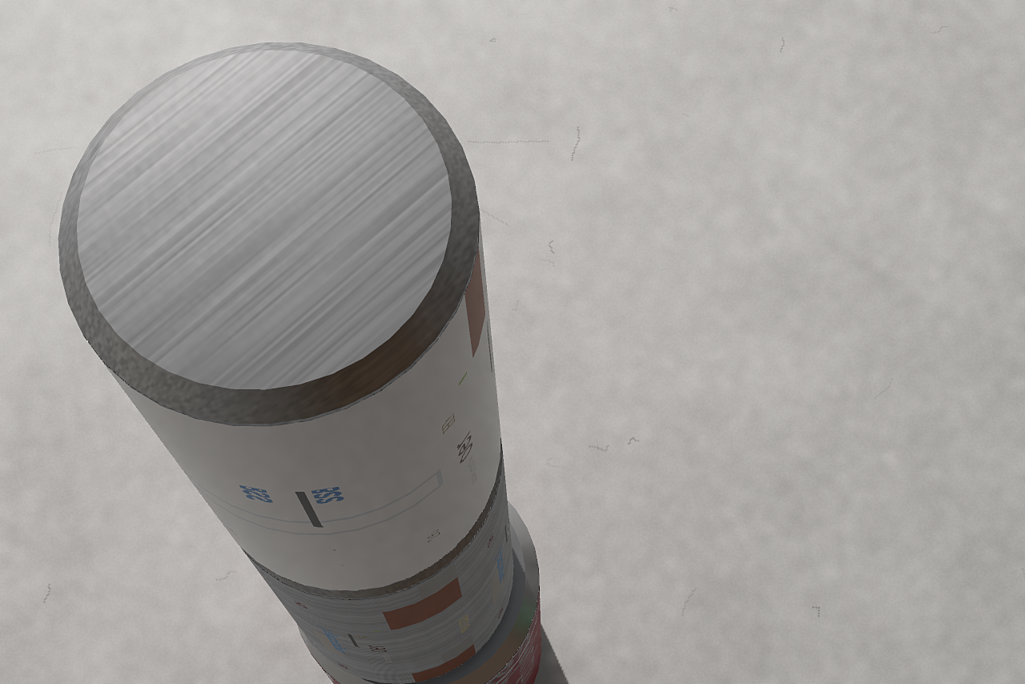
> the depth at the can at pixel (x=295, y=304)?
24.2 centimeters
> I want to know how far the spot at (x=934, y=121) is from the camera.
65.0 centimeters
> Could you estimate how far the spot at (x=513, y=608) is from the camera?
47.1 centimeters
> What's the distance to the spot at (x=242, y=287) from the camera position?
24.4 centimeters
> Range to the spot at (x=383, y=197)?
24.9 centimeters
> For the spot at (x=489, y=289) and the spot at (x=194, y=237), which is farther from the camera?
the spot at (x=489, y=289)
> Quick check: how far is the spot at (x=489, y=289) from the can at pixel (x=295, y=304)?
38.6 centimeters
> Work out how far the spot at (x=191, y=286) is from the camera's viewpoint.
24.4 centimeters
